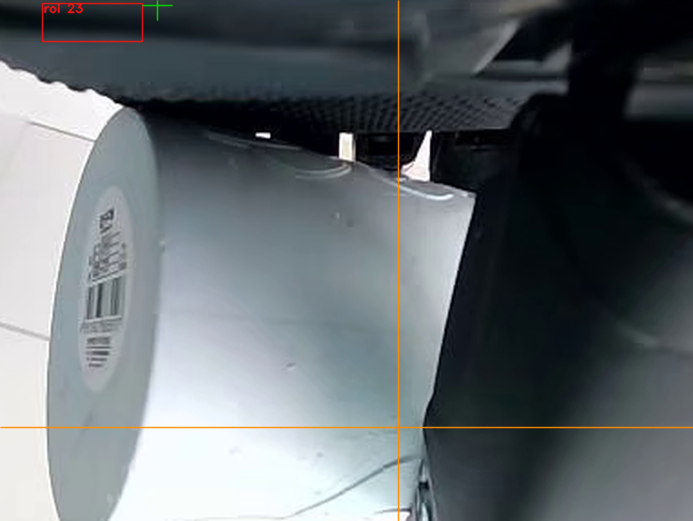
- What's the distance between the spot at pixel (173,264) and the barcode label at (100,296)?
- Measured in 3D, the distance from the spot at pixel (173,264) to the barcode label at (100,296) is 2.3 cm.
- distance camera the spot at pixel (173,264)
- The distance from the camera to the spot at pixel (173,264) is 6.9 cm.
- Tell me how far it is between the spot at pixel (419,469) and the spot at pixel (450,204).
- A straight line from the spot at pixel (419,469) to the spot at pixel (450,204) would be 4.5 cm long.
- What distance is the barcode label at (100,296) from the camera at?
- In this image, the depth of the barcode label at (100,296) is roughly 8.4 cm.
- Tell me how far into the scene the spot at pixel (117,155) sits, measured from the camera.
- The depth of the spot at pixel (117,155) is 8.5 cm.
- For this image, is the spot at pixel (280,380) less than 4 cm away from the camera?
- No.
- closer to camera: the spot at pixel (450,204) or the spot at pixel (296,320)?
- In the comparison between the spot at pixel (450,204) and the spot at pixel (296,320), the closer to the camera is the spot at pixel (296,320).
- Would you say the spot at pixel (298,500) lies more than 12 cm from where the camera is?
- No.
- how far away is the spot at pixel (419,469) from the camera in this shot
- The spot at pixel (419,469) is at a depth of 8.3 cm.
